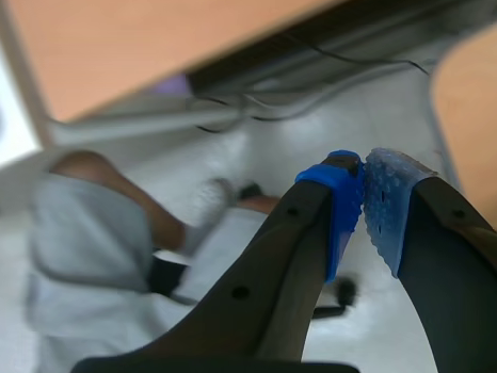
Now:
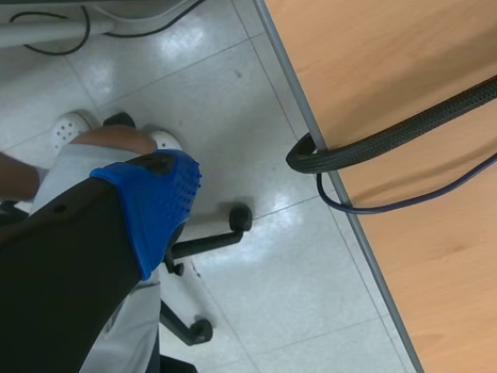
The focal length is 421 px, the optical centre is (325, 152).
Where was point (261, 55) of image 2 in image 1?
[381, 143]
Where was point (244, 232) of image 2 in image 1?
[347, 307]
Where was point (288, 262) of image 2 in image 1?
[387, 345]
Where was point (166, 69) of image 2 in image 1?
[296, 149]
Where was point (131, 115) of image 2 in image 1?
[260, 185]
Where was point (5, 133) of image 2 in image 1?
[158, 192]
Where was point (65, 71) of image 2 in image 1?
[214, 145]
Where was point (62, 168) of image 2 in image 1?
[227, 227]
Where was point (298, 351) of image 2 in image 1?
out of view
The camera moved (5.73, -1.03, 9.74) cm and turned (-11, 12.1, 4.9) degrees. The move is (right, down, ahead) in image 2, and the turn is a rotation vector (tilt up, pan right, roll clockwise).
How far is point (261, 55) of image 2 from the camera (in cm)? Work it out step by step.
In image 1: (381, 143)
Lens distortion: small
Without the rotation = (381, 143) rotated by (11, -12.1, -4.9) degrees = (287, 60)
Parallax in x = 287 - 261 = 26 px
Pixels from centre = 287 - 325 = -38 px
Depth = (focal length * move right - pixels from centre * move ahead) / parallax = (421 * 5.73 - (-38) * 9.74) / 26 = (2412.33 - (-370.12)) / 26 = 2782.45 / 26 = 107.0 cm
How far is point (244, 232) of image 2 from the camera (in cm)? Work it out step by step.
In image 1: (347, 307)
Lens distortion: small
Without the rotation = (347, 307) rotated by (11, -12.1, -4.9) degrees = (268, 222)
Parallax in x = 268 - 244 = 24 px
Pixels from centre = 268 - 325 = -57 px
Depth = (focal length * move right - pixels from centre * move ahead) / parallax = (421 * 5.73 - (-57) * 9.74) / 24 = (2412.33 - (-555.18)) / 24 = 2967.51 / 24 = 123.6 cm
